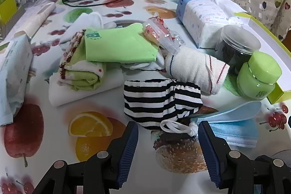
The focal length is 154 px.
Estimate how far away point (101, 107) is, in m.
0.169
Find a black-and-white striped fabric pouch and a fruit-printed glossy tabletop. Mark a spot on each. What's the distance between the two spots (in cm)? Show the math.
Black-and-white striped fabric pouch: pixel (161, 100), depth ~ 15.4 cm
Fruit-printed glossy tabletop: pixel (43, 155), depth ~ 11.6 cm
Gap across the image ~ 14.7 cm
Depth gap = 15.4 - 11.6 = 3.8 cm
Straight-line distance = sqrt(gap across the image**2 + depth gap**2) = sqrt(14.7**2 + 3.8**2) = 15.2 cm
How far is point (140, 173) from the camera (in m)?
0.129
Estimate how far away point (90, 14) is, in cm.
21.4
